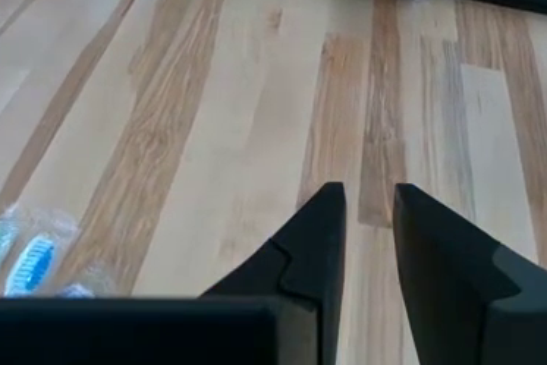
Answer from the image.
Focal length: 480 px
Q: how far ahead along the gripper direction is the toothbrush seen at (35, 258)
A. 0.060 metres
B. 0.032 metres
C. 0.112 metres
A: C
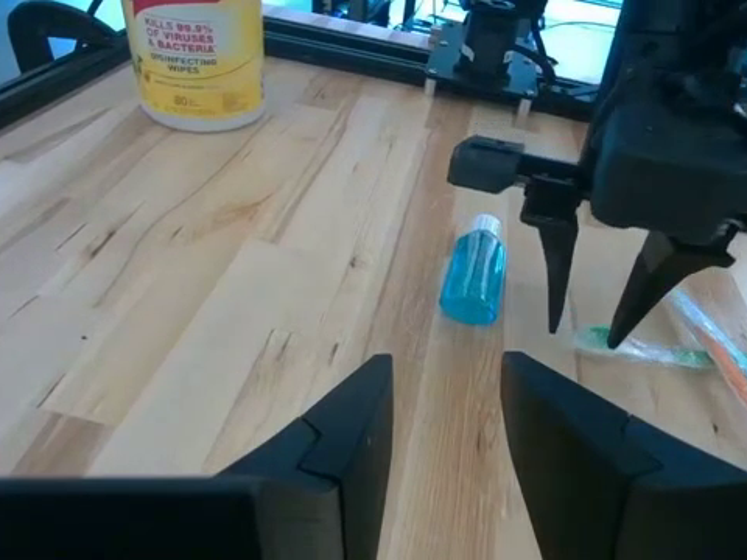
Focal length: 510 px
Q: how far ahead along the gripper direction is the small teal-blue bottle
A. 0.205 metres
B. 0.103 metres
A: A
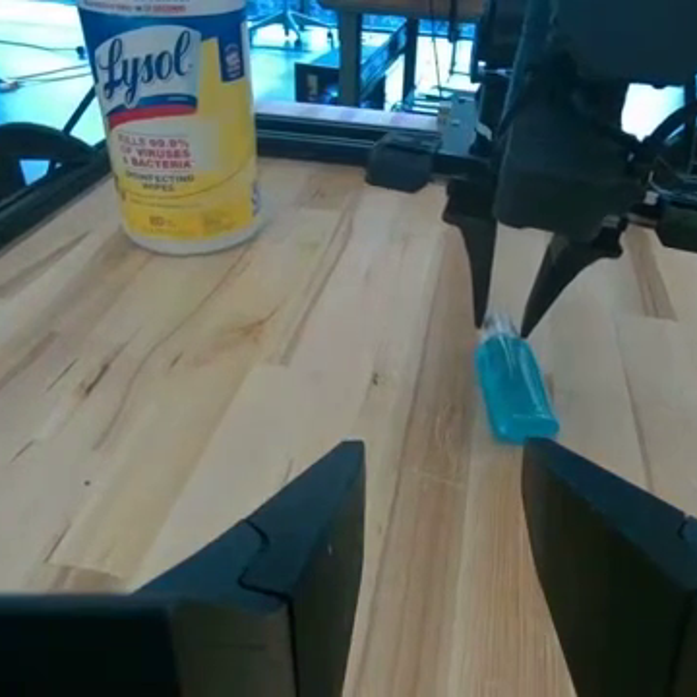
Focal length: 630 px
Q: how far ahead along the gripper direction is the teal-blue bottle
A. 0.225 metres
B. 0.106 metres
A: A
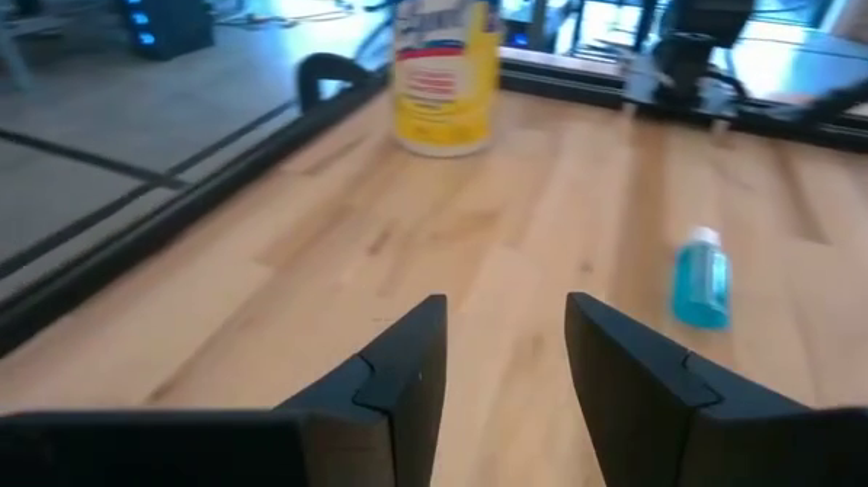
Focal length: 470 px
Q: how far ahead along the gripper direction is the teal-blue bottle
A. 0.387 metres
B. 0.205 metres
C. 0.058 metres
D. 0.109 metres
A: B
